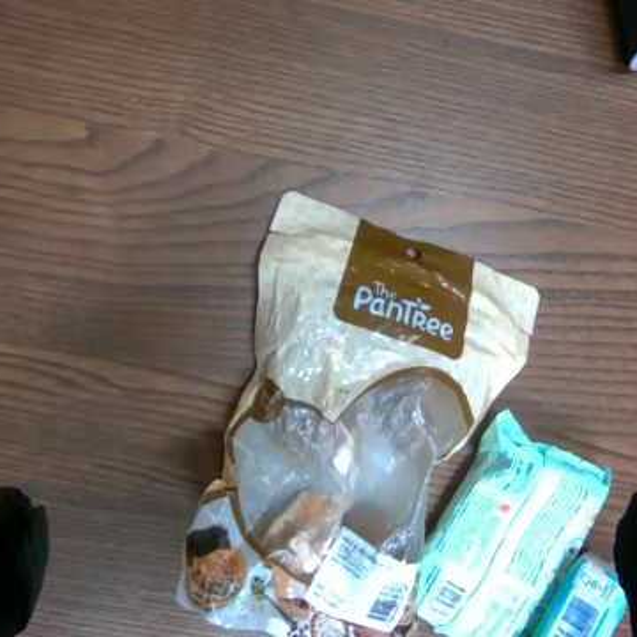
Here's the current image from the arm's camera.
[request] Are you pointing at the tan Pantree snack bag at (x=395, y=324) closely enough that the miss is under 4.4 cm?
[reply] no
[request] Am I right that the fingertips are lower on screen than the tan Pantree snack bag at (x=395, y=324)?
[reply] Yes.
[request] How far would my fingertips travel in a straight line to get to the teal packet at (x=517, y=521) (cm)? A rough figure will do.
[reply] The fingertips are 24 cm from the teal packet at (x=517, y=521).
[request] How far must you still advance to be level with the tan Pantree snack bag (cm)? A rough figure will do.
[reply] I'd say 18 cm.
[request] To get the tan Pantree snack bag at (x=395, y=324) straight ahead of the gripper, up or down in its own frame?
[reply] In the end effector's frame, the vertical direction toward the tan Pantree snack bag at (x=395, y=324) is down.
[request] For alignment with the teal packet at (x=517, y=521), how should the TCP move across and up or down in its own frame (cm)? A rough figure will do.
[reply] The in-plane displacement from the gripper axis to the teal packet at (x=517, y=521) amounts to 11 cm right and 16 cm down.
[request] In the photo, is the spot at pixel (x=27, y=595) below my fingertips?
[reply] Yes.
